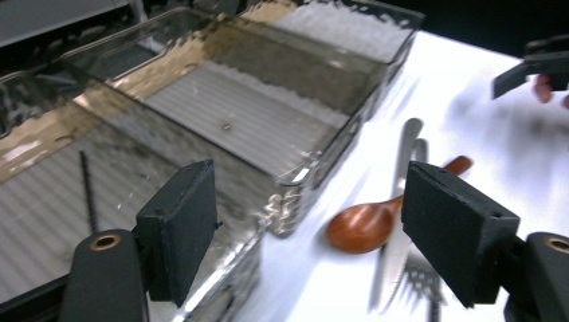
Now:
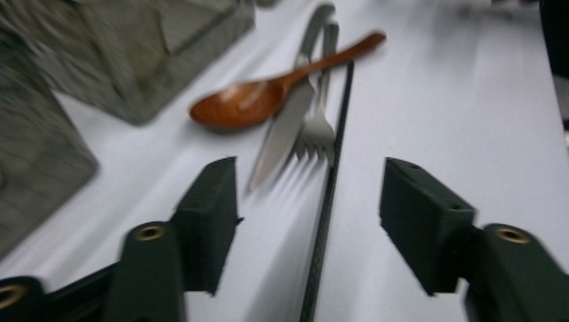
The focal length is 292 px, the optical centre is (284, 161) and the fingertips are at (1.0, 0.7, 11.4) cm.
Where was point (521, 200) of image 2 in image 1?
out of view
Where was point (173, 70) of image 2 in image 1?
[312, 198]
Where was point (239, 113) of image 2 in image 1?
[361, 236]
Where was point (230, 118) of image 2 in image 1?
[354, 240]
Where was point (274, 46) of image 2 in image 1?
[374, 160]
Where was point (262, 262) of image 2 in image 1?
out of view
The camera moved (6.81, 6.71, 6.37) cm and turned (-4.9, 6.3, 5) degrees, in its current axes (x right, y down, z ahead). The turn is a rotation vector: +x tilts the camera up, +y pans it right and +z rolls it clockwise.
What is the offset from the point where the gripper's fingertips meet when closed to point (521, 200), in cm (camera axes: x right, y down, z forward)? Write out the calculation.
Same point in image 1: out of view, so can't triangulate
Depth by eye ≈ 17.7 cm
Right of the camera = (x − centre x) × depth ÷ focal length = (521 − 284) × 17.7 ÷ 292 = 14.4 cm
Down from the camera = (y − centre y) × depth ÷ focal length = (200 − 161) × 17.7 ÷ 292 = 2.4 cm
Offset = (right, down, depth) − fingertips = (14.4, 2.4, 17.7) − (1.0, 0.7, 11.4) = (13.4, 1.7, 6.3) cm
Between the fingers? no
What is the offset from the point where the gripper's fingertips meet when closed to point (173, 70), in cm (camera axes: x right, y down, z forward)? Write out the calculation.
Same point in image 1: (312, 198)
Lens distortion: small
Corrected for the turn = (312, 198) rotated by (4.9, -6.3, -5) degrees = (282, 172)
Parallax in x = 282 − 173 = 109 px
Pixels from centre = 282 − 284 = -2 px
Depth = (focal length × move right − pixels from centre × move ahead) ÷ parallax = (292 × 6.81 − (-2) × 6.37) ÷ 109 = (1988.52 − (-12.74)) ÷ 109 = 2001.26 ÷ 109 = 18.4 cm
Right of the camera = (x − centre x) × depth ÷ focal length = (173 − 284) × 18.4 ÷ 292 = -7.0 cm
Down from the camera = (y − centre y) × depth ÷ focal length = (70 − 161) × 18.4 ÷ 292 = -5.7 cm
Offset = (right, down, depth) − fingertips = (-7.0, -5.7, 18.4) − (1.0, 0.7, 11.4) = (-8.0, -6.4, 7.0) cm
Between the fingers? no
